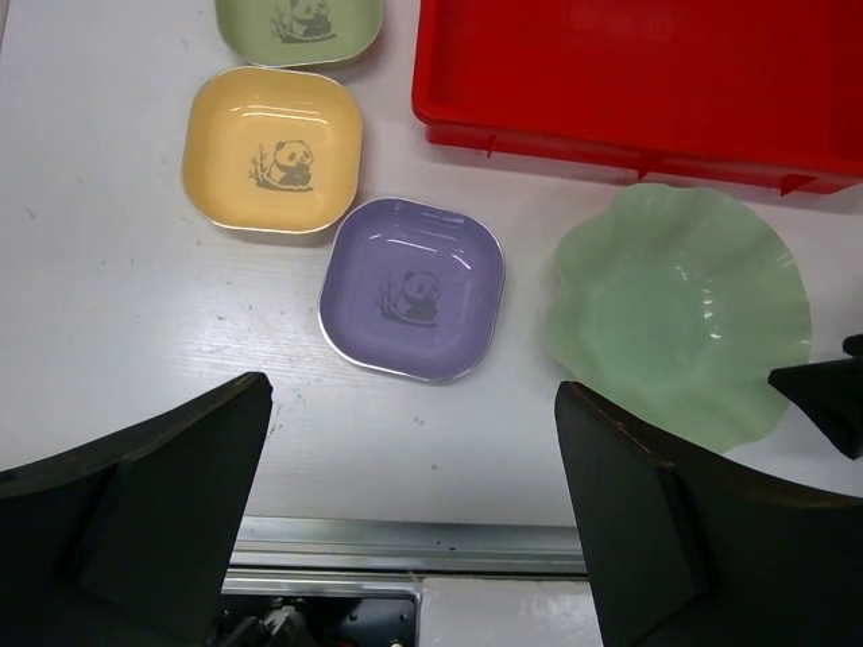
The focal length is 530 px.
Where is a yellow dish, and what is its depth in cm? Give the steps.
Position in the image: (274, 140)
Opposite edges: (187, 142), (358, 159)
Apparent span = √((358 - 187)² + (159 - 142)²) = 172 px
Real span ≈ 14.4 cm
Depth = focal length · real span / apparent span = 530 · 14.4 / 172 = 44.4 cm
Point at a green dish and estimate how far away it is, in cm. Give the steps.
Position in the image: (271, 33)
Opposite edges: (221, 33), (378, 33)
Apparent span = 378 - 221 = 157 px
Real span ≈ 13.9 cm
Depth = focal length · real span / apparent span = 530 · 13.9 / 157 = 46.9 cm
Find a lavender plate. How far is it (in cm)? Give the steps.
Position in the image: (411, 290)
Opposite edges: (328, 270), (496, 309)
Apparent span = √((496 - 328)² + (309 - 270)²) = 172 px
Real span ≈ 14.6 cm
Depth = focal length · real span / apparent span = 530 · 14.6 / 172 = 45.0 cm
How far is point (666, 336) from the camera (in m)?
0.48
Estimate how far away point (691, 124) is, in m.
0.51
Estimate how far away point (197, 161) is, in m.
0.45
